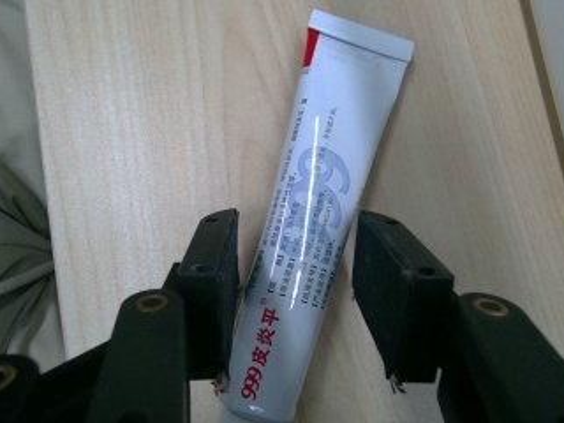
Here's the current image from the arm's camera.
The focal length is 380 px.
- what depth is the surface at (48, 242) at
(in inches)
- 10 in
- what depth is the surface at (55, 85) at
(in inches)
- 5 in
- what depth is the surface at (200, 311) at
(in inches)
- 3 in
